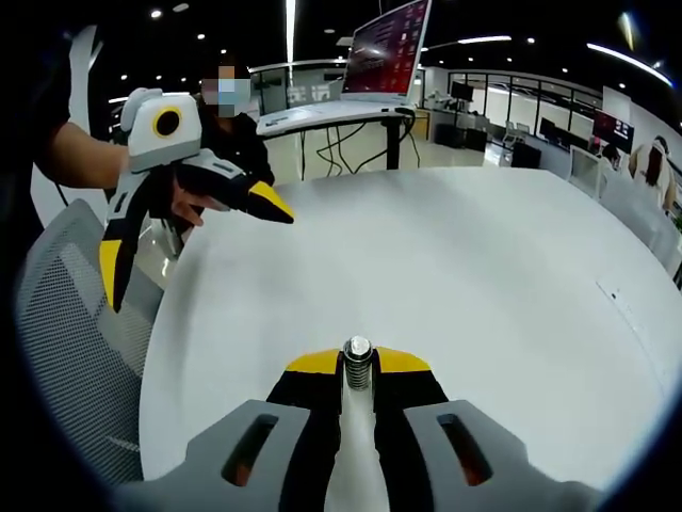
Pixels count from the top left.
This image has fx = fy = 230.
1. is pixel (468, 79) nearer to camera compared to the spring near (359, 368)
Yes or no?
No.
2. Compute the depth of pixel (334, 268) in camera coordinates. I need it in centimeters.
23.9 centimeters.
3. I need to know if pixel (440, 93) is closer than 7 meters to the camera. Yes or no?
Yes.
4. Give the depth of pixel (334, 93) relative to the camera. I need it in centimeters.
458.9 centimeters.
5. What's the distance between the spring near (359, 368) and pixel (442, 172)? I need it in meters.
0.497 meters.
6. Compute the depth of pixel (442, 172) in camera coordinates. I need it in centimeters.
48.5 centimeters.
